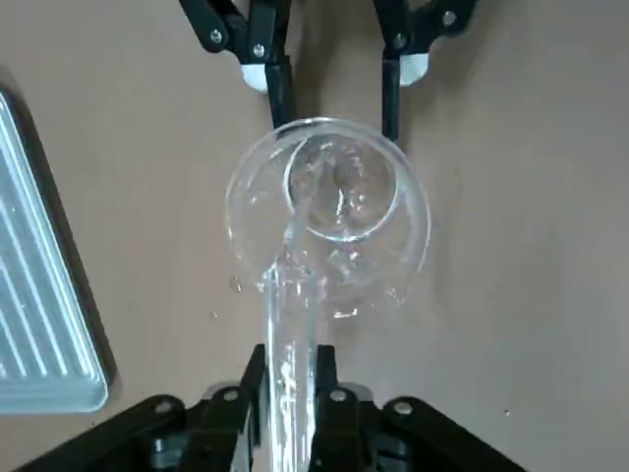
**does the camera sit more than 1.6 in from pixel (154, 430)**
Yes.

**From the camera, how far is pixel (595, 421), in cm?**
26.3

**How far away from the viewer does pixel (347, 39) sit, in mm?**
208

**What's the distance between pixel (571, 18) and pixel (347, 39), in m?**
0.114

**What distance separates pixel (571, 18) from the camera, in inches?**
7.6

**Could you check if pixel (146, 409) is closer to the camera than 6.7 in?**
Yes.

